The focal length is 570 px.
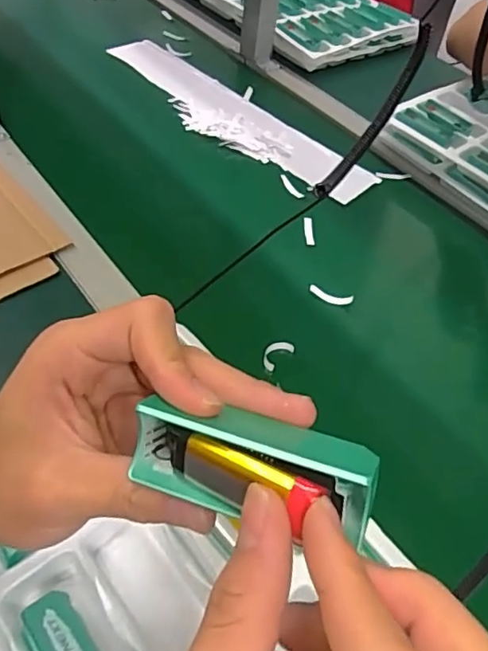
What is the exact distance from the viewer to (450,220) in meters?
0.726

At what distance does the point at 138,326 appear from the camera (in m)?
0.206

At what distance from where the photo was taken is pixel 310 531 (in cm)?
16.3

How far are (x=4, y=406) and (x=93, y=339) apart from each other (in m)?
0.045

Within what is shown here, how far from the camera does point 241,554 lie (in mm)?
168

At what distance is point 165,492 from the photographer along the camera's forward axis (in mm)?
200

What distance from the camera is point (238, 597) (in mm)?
161

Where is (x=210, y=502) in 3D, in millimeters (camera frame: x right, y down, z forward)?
(-9, 52, 197)

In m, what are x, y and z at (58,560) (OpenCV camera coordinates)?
(-0.112, 0.138, 0.401)

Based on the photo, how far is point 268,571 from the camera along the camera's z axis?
0.163m

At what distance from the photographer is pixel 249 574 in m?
0.164

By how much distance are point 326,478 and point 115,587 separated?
0.917ft

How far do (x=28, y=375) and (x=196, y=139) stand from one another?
0.579m

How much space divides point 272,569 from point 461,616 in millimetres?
48

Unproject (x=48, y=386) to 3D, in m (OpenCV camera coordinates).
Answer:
(-0.068, 0.018, 0.218)

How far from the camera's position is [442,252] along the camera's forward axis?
92.9cm

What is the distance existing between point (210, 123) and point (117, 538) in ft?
1.710
